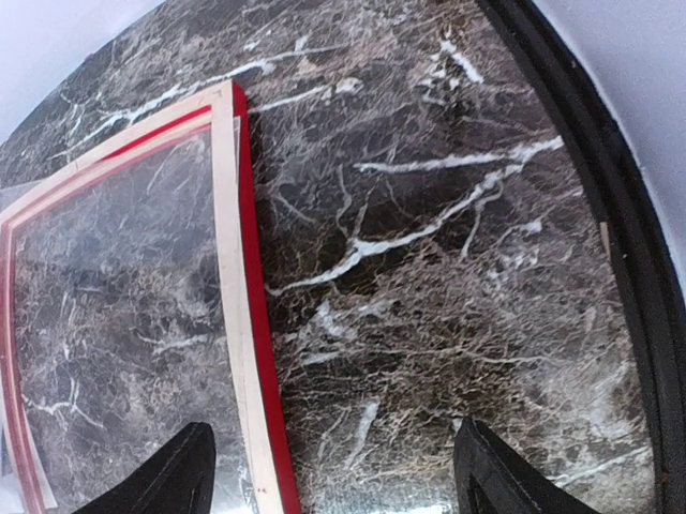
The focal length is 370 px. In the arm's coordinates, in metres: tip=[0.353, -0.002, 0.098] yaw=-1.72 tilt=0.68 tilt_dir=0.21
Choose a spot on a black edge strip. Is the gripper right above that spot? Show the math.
Black edge strip: at (598, 150)
Going straight down, the gripper lands at: (382, 390)
Error right in the image ≈ 0.133 m
Error up in the image ≈ 0.126 m
Image right, in the arm's axes = (cos(yaw), sin(yaw)) = (cos(-1.72), sin(-1.72)) = (-0.149, -0.989)
Image up, in the arm's axes = (-sin(yaw), cos(yaw)) = (0.989, -0.149)
Move = error right × image right + error up × image up = 0.133 × (-0.149, -0.989) + 0.126 × (0.989, -0.149) = (0.105, -0.150) m
Goal = tip + move = (0.353, -0.002) + (0.105, -0.150) = (0.458, -0.152) m
Length of the move = √(0.105² + (-0.150)²) = 0.183 m
Lined up (within 0.02 m)? 0.183 ≥ 0.02, so no
